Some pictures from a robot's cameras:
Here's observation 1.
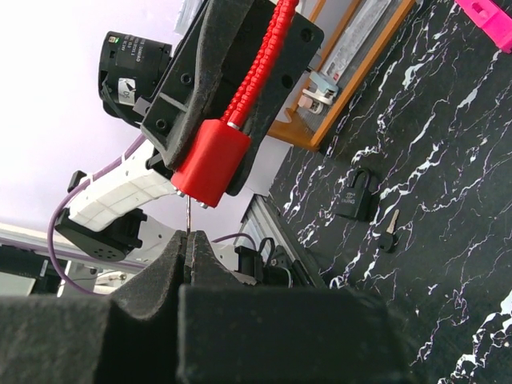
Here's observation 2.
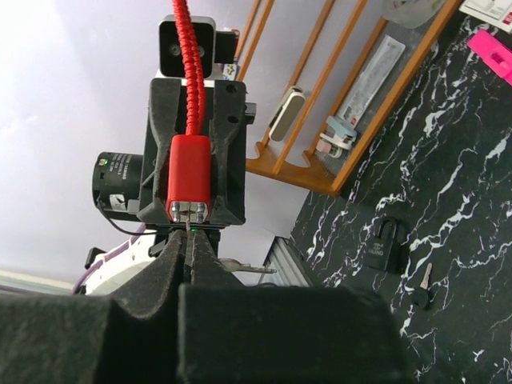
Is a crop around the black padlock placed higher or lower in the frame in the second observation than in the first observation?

Lower.

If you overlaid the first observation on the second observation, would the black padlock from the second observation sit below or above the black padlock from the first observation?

Below.

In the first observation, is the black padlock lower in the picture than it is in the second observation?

No.

